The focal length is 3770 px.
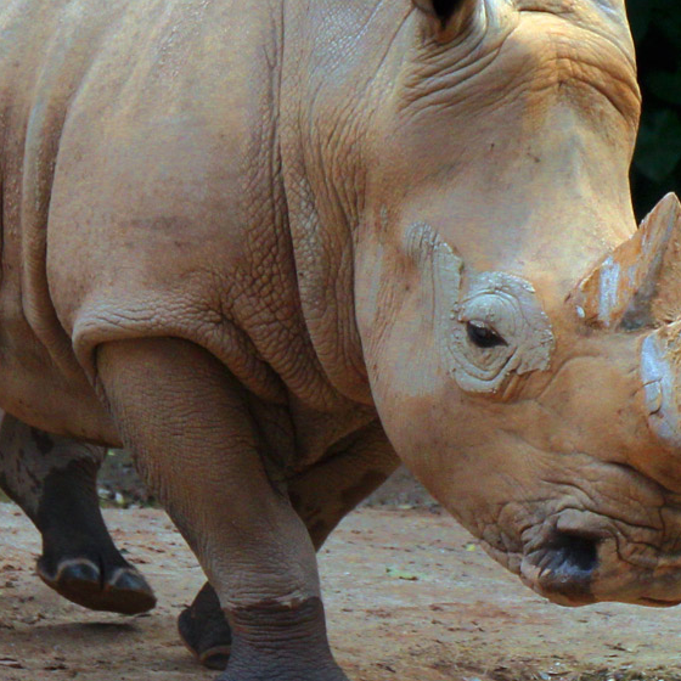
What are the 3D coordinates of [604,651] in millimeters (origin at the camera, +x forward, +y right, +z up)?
(11022, 773, -908)

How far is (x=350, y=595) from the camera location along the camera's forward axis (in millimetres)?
11992

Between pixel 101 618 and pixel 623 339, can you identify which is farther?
pixel 101 618

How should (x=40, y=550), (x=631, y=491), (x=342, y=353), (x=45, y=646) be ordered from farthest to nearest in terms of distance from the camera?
(x=40, y=550) → (x=45, y=646) → (x=342, y=353) → (x=631, y=491)

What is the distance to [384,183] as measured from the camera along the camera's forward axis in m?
8.10

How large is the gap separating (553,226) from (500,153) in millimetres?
326

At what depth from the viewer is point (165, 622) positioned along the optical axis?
11.2 metres

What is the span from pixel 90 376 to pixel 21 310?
22.2 inches

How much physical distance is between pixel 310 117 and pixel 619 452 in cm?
155

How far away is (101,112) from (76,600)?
233cm

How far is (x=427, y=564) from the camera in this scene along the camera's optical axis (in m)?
13.3

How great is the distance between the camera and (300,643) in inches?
350

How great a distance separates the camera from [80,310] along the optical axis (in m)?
8.78

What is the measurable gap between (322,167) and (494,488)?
1.09 metres

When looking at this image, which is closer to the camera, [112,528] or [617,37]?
[617,37]

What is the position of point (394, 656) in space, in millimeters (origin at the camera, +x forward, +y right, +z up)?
(10460, 150, -874)

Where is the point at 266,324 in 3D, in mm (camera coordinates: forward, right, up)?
(8646, -169, 38)

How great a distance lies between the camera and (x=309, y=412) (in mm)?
9149

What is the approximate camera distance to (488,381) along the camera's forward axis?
747cm

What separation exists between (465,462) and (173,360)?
120 cm

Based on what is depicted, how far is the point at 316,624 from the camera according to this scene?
29.3 ft

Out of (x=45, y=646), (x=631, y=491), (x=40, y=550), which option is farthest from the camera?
(x=40, y=550)

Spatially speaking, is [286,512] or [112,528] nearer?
[286,512]
